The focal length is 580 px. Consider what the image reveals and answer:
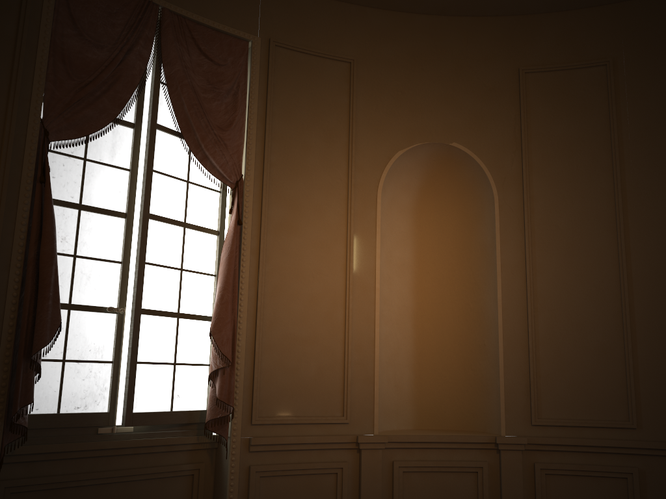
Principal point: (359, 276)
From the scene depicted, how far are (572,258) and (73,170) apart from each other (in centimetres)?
351

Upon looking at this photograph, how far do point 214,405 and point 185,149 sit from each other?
1.77m

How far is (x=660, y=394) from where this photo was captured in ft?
13.2

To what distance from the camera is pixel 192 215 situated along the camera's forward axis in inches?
158

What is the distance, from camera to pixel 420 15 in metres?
4.77

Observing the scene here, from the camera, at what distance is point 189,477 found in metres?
3.81

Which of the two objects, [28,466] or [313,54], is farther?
[313,54]

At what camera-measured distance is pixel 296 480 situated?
391 cm

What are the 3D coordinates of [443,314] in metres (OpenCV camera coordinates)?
(0.69, 0.32, 4.79)

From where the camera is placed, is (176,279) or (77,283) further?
(176,279)

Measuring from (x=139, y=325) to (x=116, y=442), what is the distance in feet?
2.35

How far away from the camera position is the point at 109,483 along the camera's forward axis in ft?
11.4

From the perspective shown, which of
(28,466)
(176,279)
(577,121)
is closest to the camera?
(28,466)

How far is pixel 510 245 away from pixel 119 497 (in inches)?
126

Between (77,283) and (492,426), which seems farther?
(492,426)

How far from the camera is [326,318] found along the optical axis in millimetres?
4166

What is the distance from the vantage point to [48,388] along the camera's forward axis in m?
3.33

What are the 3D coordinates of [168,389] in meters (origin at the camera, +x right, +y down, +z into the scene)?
(-1.24, 0.73, 3.73)

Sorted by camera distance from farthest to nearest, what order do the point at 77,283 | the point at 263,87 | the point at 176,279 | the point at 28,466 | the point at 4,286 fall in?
the point at 263,87 > the point at 176,279 > the point at 77,283 > the point at 28,466 > the point at 4,286

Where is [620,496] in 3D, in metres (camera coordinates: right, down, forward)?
(1.80, 1.52, 3.99)

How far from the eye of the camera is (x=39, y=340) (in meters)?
2.95

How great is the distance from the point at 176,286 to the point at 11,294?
1.03 meters

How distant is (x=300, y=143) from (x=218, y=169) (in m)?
0.68
